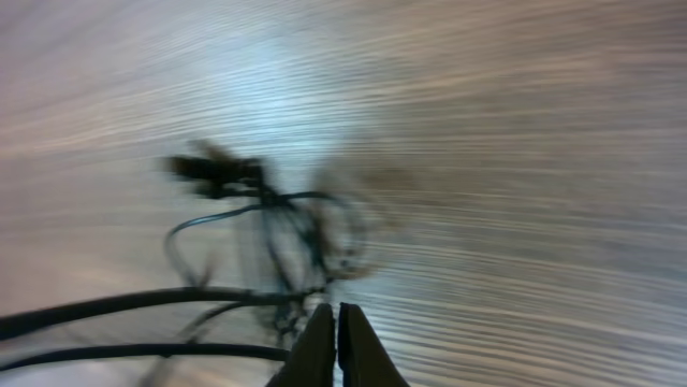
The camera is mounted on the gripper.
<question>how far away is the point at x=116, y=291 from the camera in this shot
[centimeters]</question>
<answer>around 36.9 centimeters</answer>
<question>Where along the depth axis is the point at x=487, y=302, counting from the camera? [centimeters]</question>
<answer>around 19.4 centimeters</answer>
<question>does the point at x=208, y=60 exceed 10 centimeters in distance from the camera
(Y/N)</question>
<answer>Y</answer>
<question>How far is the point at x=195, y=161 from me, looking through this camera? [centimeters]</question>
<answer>around 28.2 centimeters</answer>
